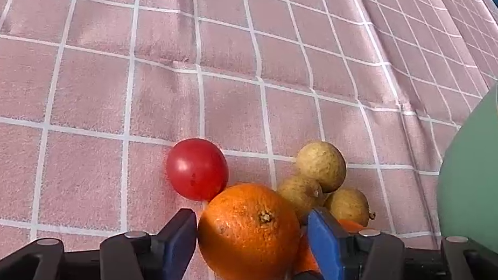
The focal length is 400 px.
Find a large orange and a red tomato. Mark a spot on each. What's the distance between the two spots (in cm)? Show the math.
Large orange: pixel (249, 235), depth ≈ 14.0 cm
Red tomato: pixel (196, 168), depth ≈ 16.8 cm
Gap across the image ≈ 3.1 cm
Depth gap = 16.8 − 14.0 = 2.8 cm
Total distance = √(gap across the image² + depth gap²) = √(3.1² + 2.8²) = 4.2 cm
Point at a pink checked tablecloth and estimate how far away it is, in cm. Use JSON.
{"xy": [35, 4], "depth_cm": 19.6}
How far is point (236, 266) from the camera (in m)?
0.140
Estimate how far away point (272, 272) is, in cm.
14.4
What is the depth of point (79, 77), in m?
0.185
